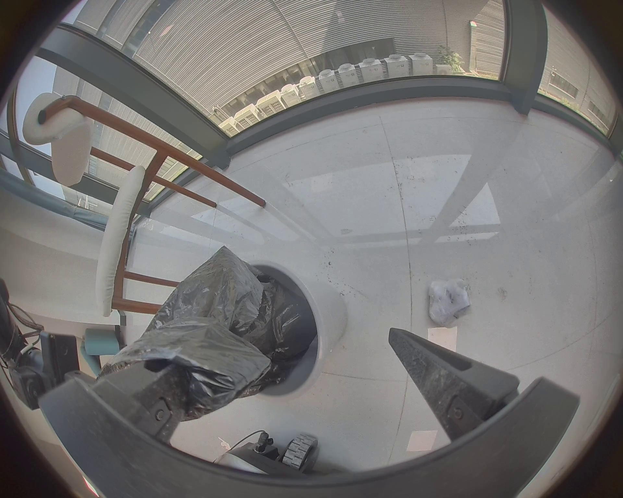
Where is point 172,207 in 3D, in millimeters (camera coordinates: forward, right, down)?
(1082, -1084, -334)

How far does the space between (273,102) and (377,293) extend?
2.837ft

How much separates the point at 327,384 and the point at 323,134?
84.6 cm

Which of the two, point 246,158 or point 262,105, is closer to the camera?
point 262,105

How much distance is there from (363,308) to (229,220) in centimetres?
63.6

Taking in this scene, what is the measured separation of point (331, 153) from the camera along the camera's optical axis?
54.6 centimetres

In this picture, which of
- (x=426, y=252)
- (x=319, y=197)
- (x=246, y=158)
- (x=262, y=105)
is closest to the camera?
(x=426, y=252)

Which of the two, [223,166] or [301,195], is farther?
[223,166]

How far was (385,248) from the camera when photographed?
41.0 cm

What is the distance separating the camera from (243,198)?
2.254 ft

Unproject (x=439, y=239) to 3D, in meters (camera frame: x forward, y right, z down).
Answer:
(0.355, 0.326, -0.026)

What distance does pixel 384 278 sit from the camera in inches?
15.59

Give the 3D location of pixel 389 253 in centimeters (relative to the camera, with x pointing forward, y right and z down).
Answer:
(40.3, 20.4, 1.0)

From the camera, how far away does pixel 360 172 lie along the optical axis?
0.484 metres

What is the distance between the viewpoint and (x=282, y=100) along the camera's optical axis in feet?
1.931

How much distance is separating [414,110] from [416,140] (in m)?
0.168

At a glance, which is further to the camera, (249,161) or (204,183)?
(204,183)

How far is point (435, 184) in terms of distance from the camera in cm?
38.0

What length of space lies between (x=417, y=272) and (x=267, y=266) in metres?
0.347

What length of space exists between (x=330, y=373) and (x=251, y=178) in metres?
0.785

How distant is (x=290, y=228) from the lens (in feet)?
1.794

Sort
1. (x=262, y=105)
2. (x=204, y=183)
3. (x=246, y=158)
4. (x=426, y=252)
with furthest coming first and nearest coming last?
(x=204, y=183)
(x=246, y=158)
(x=262, y=105)
(x=426, y=252)

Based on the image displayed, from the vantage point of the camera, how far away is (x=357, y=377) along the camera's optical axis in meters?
0.363
